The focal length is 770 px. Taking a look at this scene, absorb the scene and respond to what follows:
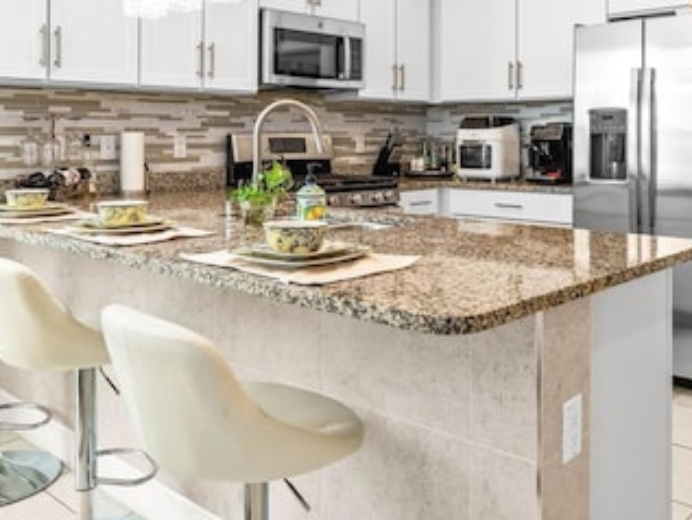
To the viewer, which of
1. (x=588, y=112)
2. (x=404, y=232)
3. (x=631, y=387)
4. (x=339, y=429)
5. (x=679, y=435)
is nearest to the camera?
(x=339, y=429)

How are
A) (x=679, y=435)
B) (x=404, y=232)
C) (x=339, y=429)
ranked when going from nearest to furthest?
(x=339, y=429) < (x=404, y=232) < (x=679, y=435)

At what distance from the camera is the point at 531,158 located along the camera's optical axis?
457 cm

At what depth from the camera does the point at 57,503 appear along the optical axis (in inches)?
106

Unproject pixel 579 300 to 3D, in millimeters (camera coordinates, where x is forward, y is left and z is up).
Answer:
(1542, -474, -81)

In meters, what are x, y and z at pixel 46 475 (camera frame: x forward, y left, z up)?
(2.84, 1.03, -0.73)

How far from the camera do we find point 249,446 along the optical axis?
134cm

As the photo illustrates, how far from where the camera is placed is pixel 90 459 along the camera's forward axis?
7.21 ft

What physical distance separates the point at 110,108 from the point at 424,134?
241 cm

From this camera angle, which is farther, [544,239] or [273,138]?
[273,138]

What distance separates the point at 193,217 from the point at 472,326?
166 centimetres

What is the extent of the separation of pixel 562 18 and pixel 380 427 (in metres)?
3.25

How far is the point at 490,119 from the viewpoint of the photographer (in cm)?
467

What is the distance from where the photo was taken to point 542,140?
445 cm

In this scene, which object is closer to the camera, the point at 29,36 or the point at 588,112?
the point at 29,36

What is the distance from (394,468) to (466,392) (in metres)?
0.28

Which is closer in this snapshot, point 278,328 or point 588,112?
point 278,328

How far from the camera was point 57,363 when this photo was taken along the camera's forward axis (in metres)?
2.01

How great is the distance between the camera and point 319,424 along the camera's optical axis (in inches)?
61.3

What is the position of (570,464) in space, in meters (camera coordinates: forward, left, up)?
(1.55, -0.45, -0.40)

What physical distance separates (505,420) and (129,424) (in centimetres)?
149

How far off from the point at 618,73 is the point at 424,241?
6.89ft

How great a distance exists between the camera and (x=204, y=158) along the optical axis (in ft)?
13.6
